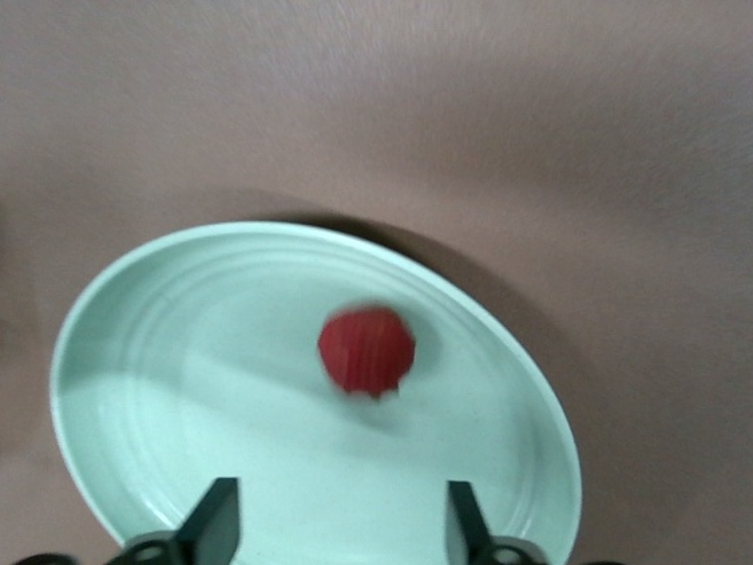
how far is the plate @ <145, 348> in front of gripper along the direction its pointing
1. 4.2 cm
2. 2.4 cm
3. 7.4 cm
1
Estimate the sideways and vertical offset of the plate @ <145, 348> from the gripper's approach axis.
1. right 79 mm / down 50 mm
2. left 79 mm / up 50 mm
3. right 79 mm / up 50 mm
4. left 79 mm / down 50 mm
2
